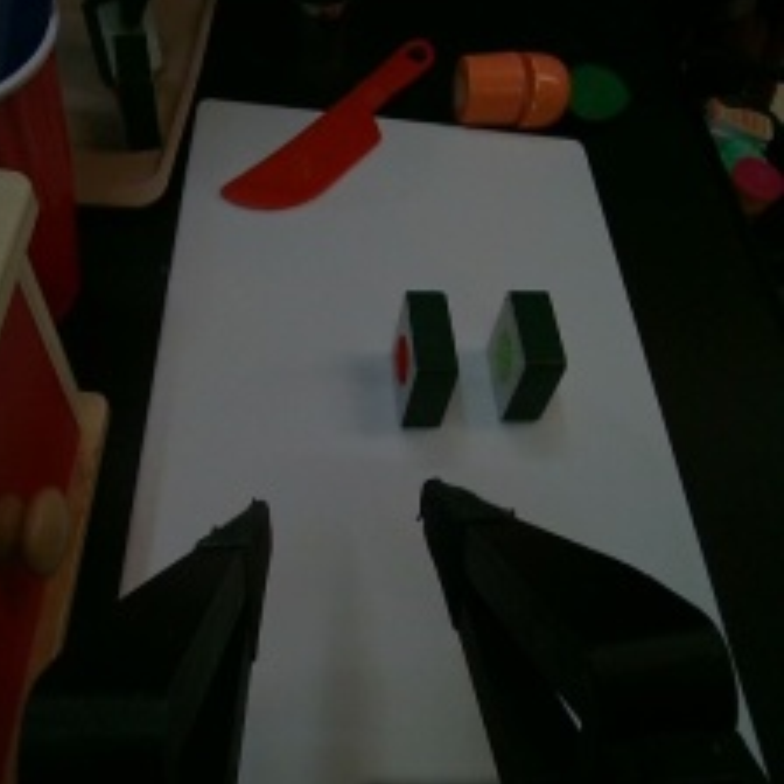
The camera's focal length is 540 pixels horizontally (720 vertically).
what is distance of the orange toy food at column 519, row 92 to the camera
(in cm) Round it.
35cm

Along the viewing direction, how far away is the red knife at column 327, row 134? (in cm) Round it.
34cm

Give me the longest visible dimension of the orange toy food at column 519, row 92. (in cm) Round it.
7cm

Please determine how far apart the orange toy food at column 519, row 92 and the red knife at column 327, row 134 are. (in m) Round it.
0.13m

